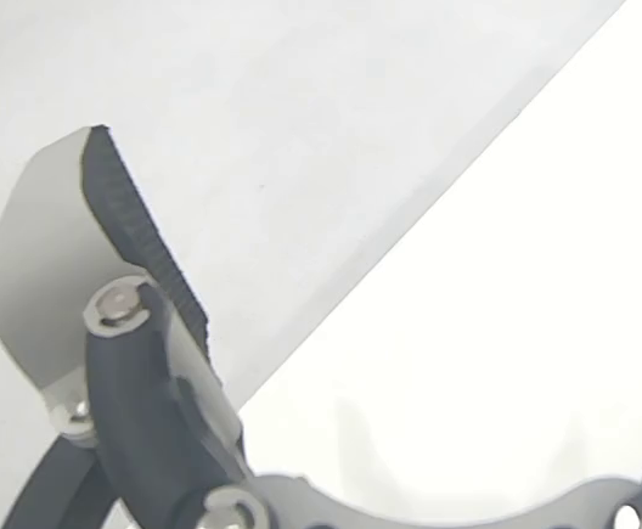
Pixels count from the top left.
Question: From the camera, how far is point (420,94)?
Answer: About 118.0 centimetres.

Question: Please report the distance between the lens and point (272,206).
Answer: About 112.3 centimetres.

Question: From point (420,94), how far is point (544,359)?
Answer: About 94.8 centimetres.

Question: Could you estimate how far point (349,324) is from the camera?
Answer: About 35.2 centimetres.

Question: depth from camera for point (57,324)
Answer: About 10.3 centimetres.

Question: Which is at a greater distance from the camera, point (362,381) or point (331,523)?
Answer: Point (362,381).

Question: depth of point (544,359)
Answer: About 32.8 centimetres.

